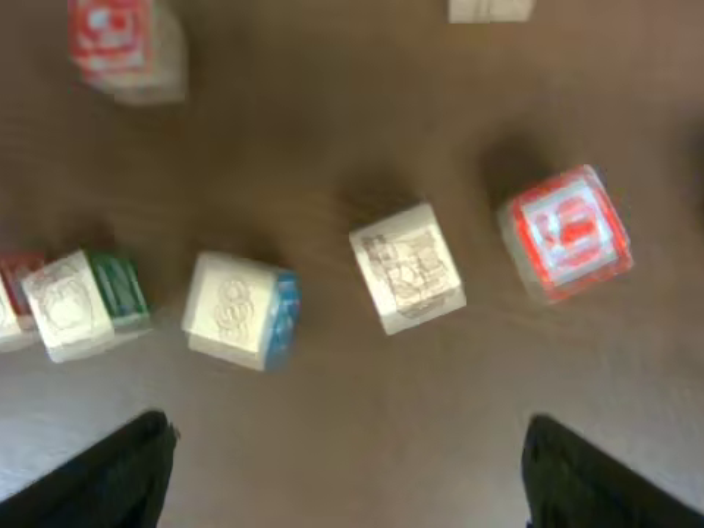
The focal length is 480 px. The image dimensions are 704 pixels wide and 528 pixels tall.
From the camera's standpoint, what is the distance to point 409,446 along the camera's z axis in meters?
0.193

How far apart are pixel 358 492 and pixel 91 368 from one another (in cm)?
13.0

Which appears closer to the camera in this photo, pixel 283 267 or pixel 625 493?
pixel 625 493

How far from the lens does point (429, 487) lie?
0.192m

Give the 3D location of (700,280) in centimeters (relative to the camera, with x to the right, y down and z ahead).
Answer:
(13.0, 0.6, 17.8)

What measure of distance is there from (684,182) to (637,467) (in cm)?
10.9

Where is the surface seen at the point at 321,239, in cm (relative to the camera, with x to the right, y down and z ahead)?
(-1.3, -1.0, 19.8)

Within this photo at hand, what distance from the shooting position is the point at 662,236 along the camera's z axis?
18.0 cm

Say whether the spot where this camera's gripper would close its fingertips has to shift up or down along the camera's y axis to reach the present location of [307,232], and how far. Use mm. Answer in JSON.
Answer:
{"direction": "up", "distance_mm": 48}

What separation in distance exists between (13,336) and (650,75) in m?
0.273

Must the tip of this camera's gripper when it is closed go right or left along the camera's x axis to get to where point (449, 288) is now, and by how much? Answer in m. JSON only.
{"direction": "right", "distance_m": 0.035}

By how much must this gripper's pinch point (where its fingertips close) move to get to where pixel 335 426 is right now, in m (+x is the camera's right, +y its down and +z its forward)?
(-0.005, 0.033, 0.102)

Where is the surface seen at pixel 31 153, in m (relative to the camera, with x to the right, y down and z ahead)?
(-0.149, -0.052, 0.217)

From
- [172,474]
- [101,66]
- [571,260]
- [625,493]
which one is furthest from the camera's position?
[172,474]

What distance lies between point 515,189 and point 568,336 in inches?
2.38

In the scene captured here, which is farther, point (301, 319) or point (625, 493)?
point (301, 319)

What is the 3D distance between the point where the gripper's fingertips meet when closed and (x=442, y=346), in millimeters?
103

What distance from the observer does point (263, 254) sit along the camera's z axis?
0.661 feet

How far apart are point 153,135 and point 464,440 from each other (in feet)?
0.607

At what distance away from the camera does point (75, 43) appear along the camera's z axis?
18.0 cm

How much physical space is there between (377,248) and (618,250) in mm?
77

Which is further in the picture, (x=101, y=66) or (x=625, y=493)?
(x=101, y=66)

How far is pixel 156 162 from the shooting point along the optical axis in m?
0.209

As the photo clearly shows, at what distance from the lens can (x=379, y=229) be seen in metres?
0.164

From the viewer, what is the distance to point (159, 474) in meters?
0.089

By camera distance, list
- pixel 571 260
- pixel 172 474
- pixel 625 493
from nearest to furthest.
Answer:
pixel 625 493 < pixel 571 260 < pixel 172 474

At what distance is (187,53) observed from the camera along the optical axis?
0.678 ft
